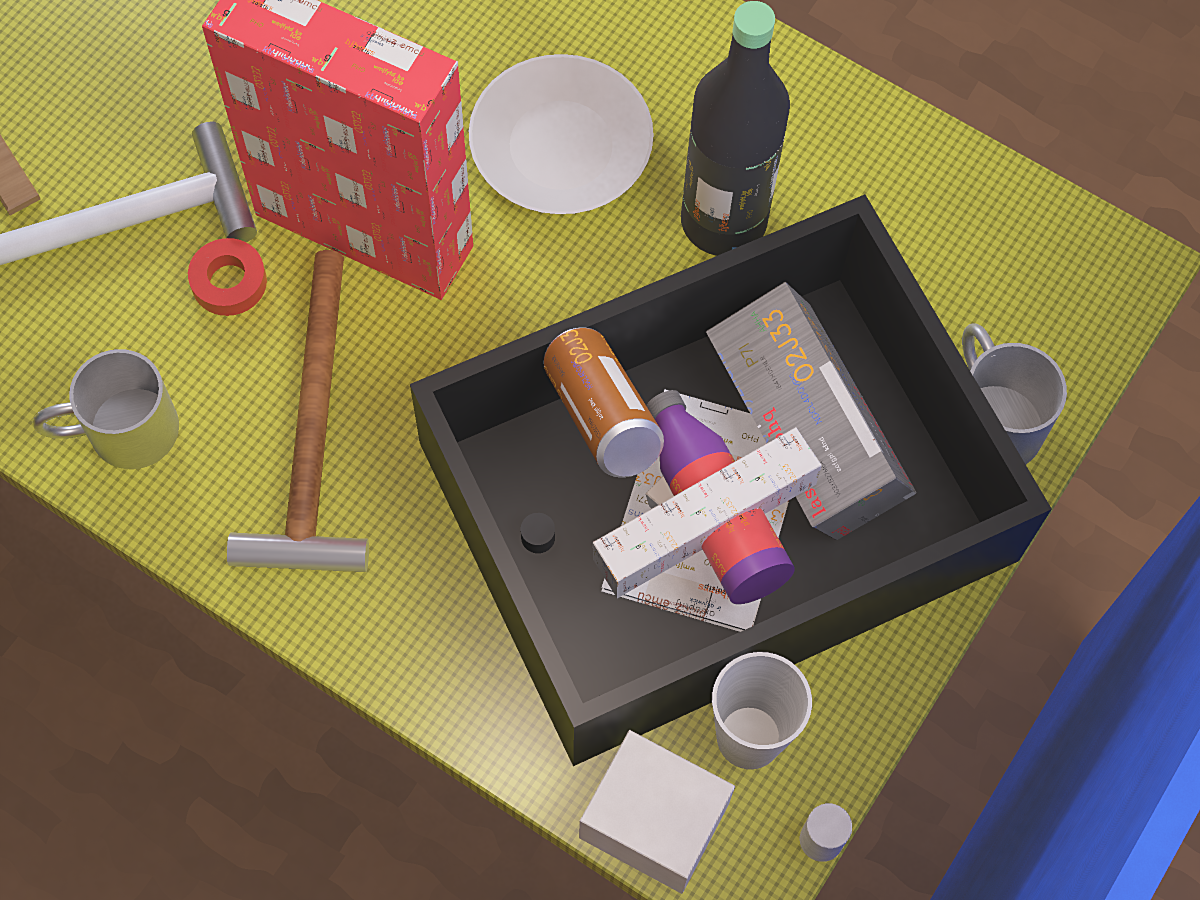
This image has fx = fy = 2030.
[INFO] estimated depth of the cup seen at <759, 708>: 1.59m
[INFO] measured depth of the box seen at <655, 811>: 1.50m
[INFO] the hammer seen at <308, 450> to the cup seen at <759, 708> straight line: 0.42m
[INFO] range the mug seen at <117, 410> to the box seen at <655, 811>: 0.56m
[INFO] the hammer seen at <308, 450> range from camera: 1.65m
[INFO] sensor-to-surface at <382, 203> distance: 1.62m
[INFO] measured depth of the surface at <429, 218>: 1.60m
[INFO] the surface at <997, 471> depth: 1.58m
